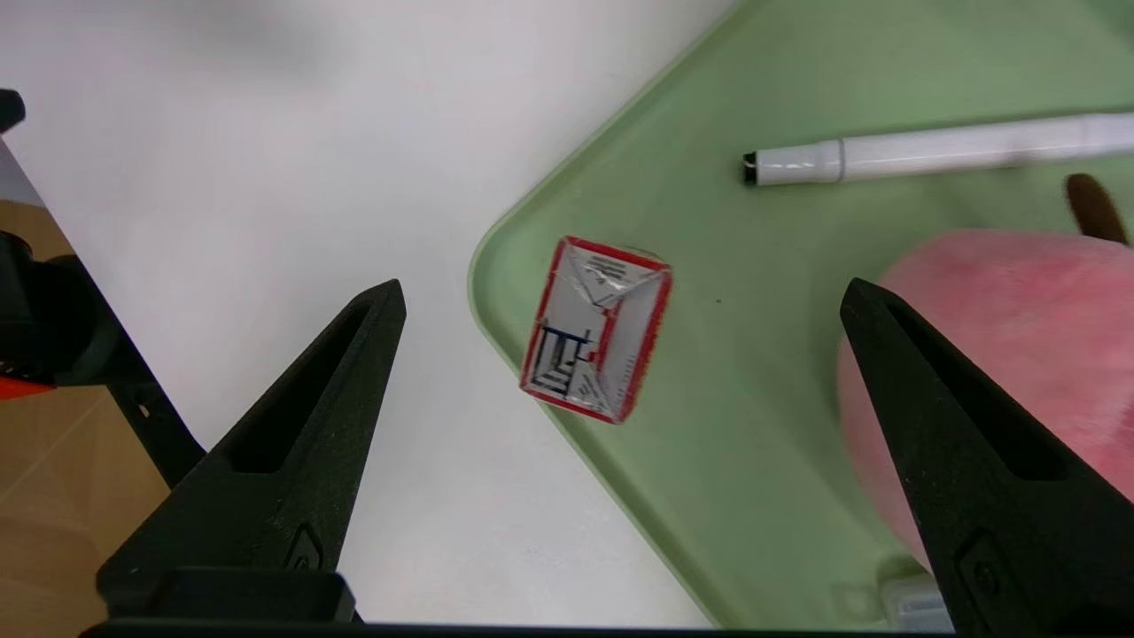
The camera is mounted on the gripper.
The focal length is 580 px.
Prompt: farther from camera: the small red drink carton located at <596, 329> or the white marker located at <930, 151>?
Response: The white marker

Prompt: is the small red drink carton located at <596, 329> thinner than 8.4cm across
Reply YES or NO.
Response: YES

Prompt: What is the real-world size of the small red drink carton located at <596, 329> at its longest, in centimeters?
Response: 4.9cm

